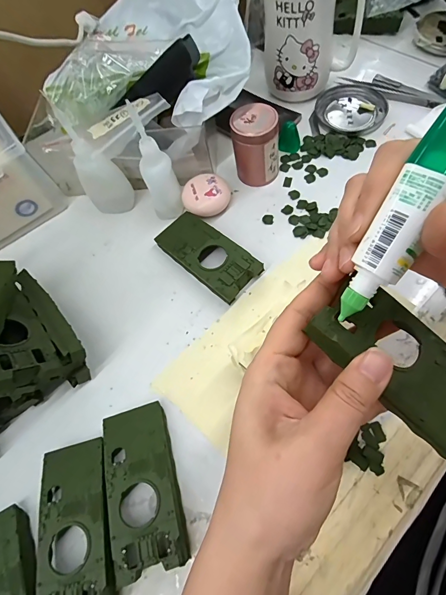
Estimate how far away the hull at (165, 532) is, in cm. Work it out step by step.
Opposite edges: (140, 406), (167, 570)
Actual span ≈ 11.7 cm
Apparent span = √((167 - 140)² + (570 - 406)²) = 166 px
Focal length ≈ 340 px
Distance from the camera = focal length × actual span / apparent span = 340 × 11.7 / 166 = 24.0 cm
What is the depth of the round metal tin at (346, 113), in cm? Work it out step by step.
Opposite edges: (313, 110), (388, 110)
Actual span ≈ 8.7 cm
Apparent span = 388 - 313 = 75 px
Distance from the camera = focal length × actual span / apparent span = 340 × 8.7 / 75 = 39.4 cm
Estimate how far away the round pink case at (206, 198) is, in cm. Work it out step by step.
Opposite edges: (181, 196), (231, 196)
Actual span ≈ 5.1 cm
Apparent span = 231 - 181 = 50 px
Distance from the camera = focal length × actual span / apparent span = 340 × 5.1 / 50 = 34.7 cm
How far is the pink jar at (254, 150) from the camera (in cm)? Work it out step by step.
Opposite edges: (254, 103), (254, 186)
Actual span ≈ 8.4 cm
Apparent span = 186 - 103 = 83 px
Distance from the camera = focal length × actual span / apparent span = 340 × 8.4 / 83 = 34.4 cm
